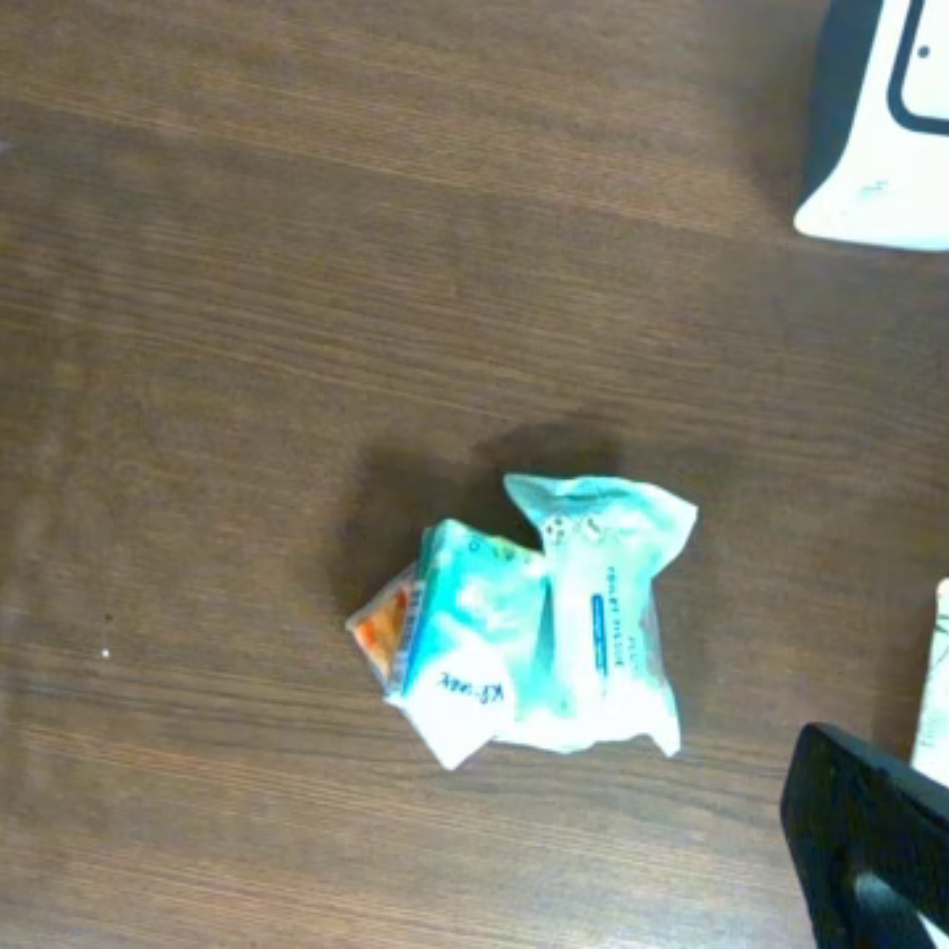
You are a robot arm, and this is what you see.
Operator: In the camera image, does the packet @ x=615, y=525 fail to be on the gripper's right?
Robot: No
Operator: Which of the gripper's sides, left or right, faces the packet @ x=615, y=525 from the wrist camera's view?
Robot: Right
